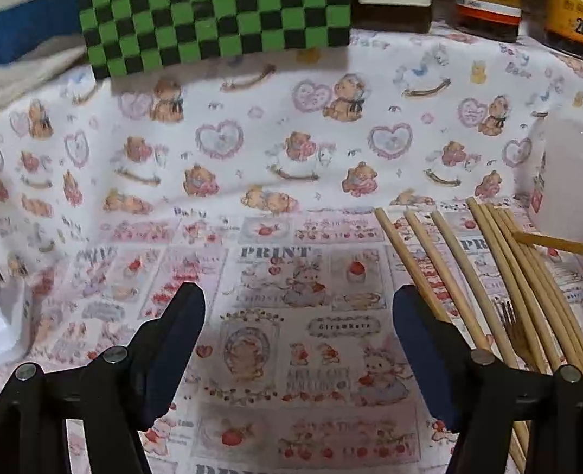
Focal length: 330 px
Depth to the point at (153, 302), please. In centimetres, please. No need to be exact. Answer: 22 cm
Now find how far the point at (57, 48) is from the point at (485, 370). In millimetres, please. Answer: 375 mm
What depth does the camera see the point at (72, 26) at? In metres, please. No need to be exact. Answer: 0.21 m
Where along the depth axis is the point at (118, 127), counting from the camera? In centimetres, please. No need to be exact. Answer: 23 cm
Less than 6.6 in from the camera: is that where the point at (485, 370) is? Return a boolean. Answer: true
